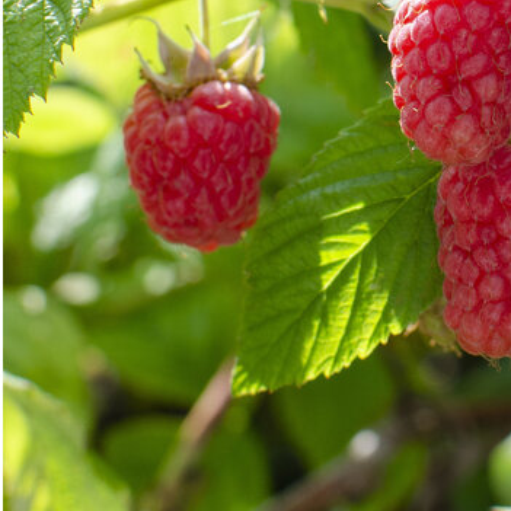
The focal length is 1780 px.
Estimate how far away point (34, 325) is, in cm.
30.5
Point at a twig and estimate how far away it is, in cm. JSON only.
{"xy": [312, 489], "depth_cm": 33.6}
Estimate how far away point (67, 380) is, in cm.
30.6
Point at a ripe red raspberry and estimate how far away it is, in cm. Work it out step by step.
Position in the image: (200, 143)
Edge pixels: (191, 245), (208, 53)
Span in pixels = sqrt((208 - 191)**2 + (245 - 53)**2) = 193 px
Real span ~ 2.3 cm
Depth = focal length * real span / span in pixels = 1780 * 2.3 / 193 = 21.2 cm
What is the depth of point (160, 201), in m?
0.217
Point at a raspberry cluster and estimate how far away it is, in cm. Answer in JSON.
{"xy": [470, 134], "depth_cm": 19.1}
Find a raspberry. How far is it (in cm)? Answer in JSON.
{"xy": [473, 47], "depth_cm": 19.1}
